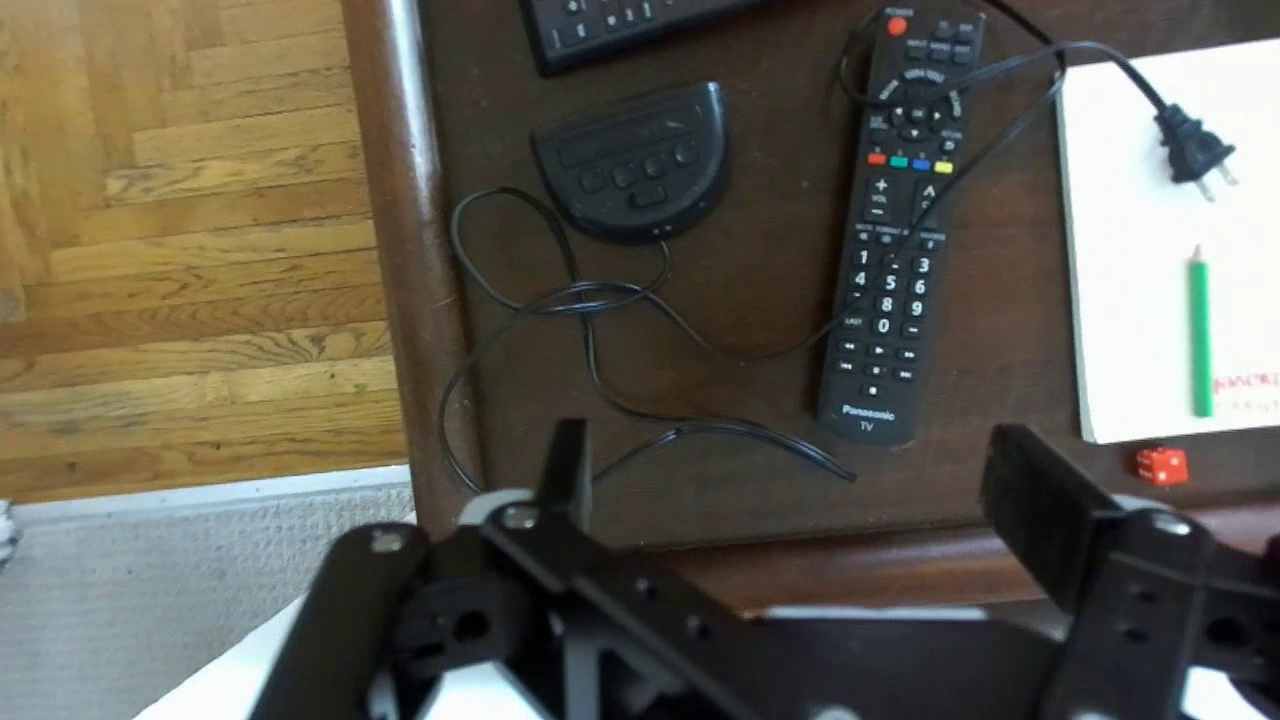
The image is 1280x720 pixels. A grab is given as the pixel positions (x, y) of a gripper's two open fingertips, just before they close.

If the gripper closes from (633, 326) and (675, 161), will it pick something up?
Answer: No

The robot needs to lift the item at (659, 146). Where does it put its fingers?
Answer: [[617, 94], [667, 260]]

